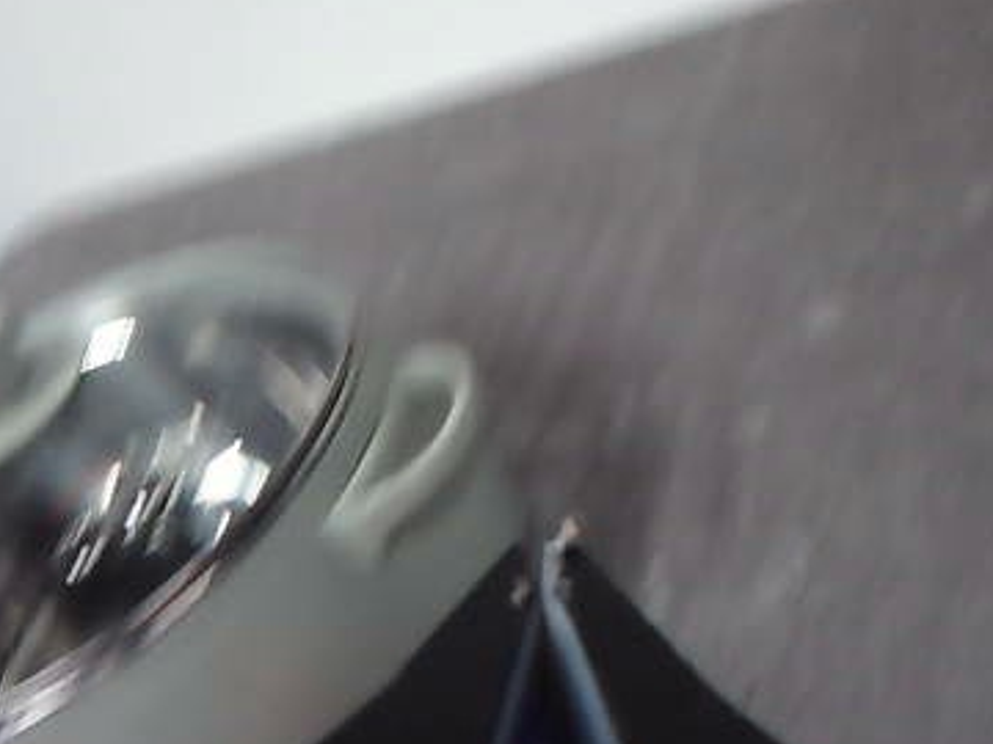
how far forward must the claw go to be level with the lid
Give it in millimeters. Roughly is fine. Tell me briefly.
The along-axis distance from the fingertips to the lid works out to 349 millimetres.
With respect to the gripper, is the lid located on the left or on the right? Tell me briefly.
In this image, the lid sits on the gripper's left.
